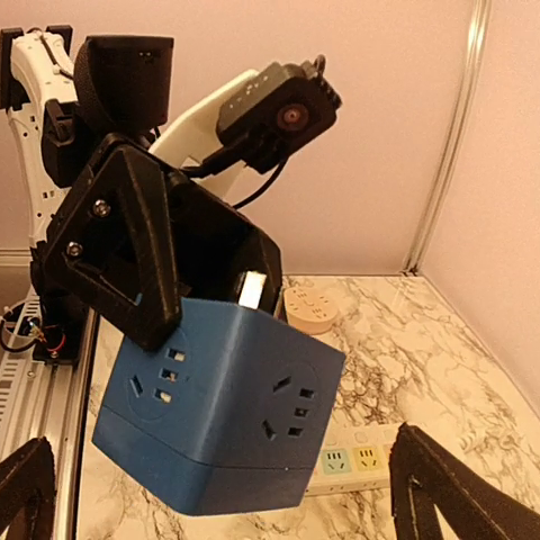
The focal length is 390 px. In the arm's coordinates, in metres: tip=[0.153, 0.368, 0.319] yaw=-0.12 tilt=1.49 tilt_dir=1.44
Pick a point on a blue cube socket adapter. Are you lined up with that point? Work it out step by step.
Blue cube socket adapter: at (215, 419)
Going straight down, the gripper lands at: (219, 464)
Offset right in the picture ~ -0.002 m
Offset up in the picture ~ 0.007 m
Picture right, in the arm's axes = (cos(yaw), sin(yaw)) = (cos(-0.12), sin(-0.12)) = (0.993, -0.120)
Picture up, in the arm's axes = (-sin(yaw), cos(yaw)) = (0.120, 0.993)
Move = offset right * picture right + offset up * picture up = -0.002 * (0.993, -0.120) + 0.007 * (0.120, 0.993) = (-0.001, 0.007) m
Goal = tip + move = (0.153, 0.368) + (-0.001, 0.007) = (0.152, 0.375) m
Length of the move = sqrt((-0.001)**2 + 0.007**2) = 0.007 m
Lined up (within 0.02 m)? 0.007 < 0.02, so yes
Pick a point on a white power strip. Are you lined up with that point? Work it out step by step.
White power strip: at (352, 464)
Going straight down, the gripper lands at: (219, 464)
Offset right in the picture ~ 0.189 m
Offset up in the picture ~ 0.162 m
Picture right, in the arm's axes = (cos(yaw), sin(yaw)) = (cos(-0.12), sin(-0.12)) = (0.993, -0.120)
Picture up, in the arm's axes = (-sin(yaw), cos(yaw)) = (0.120, 0.993)
Move = offset right * picture right + offset up * picture up = 0.189 * (0.993, -0.120) + 0.162 * (0.120, 0.993) = (0.207, 0.138) m
Goal = tip + move = (0.153, 0.368) + (0.207, 0.138) = (0.360, 0.506) m
Length of the move = sqrt(0.207**2 + 0.138**2) = 0.249 m
Lined up (within 0.02 m)? 0.249 >= 0.02, so no
